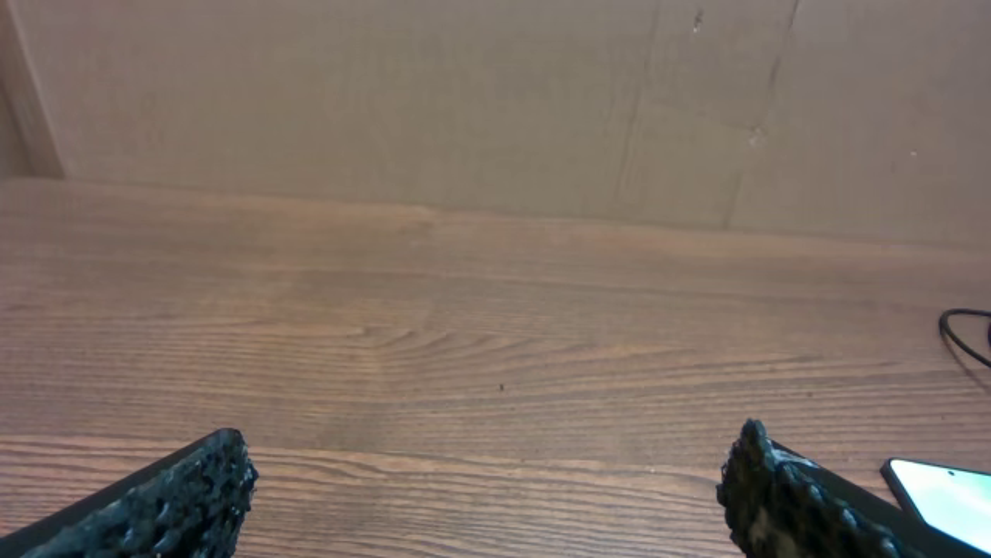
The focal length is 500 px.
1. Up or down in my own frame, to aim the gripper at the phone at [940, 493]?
Down.
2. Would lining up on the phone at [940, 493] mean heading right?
Yep.
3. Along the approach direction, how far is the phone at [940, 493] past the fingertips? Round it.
Approx. 5 inches.
